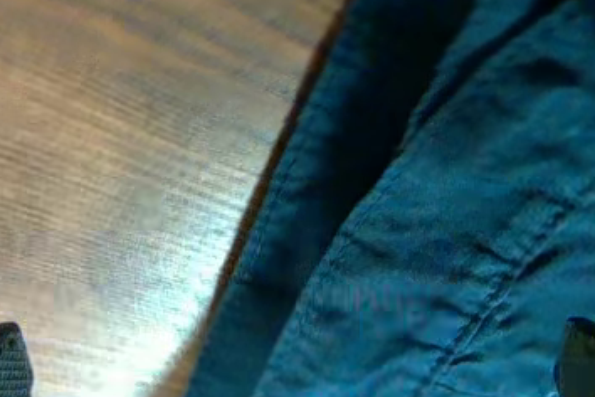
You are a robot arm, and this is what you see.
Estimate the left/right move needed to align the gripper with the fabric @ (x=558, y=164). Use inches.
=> 2.5 inches right
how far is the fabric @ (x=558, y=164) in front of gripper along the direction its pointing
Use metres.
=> approximately 0.046 metres
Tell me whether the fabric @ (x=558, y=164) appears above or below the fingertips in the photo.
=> above
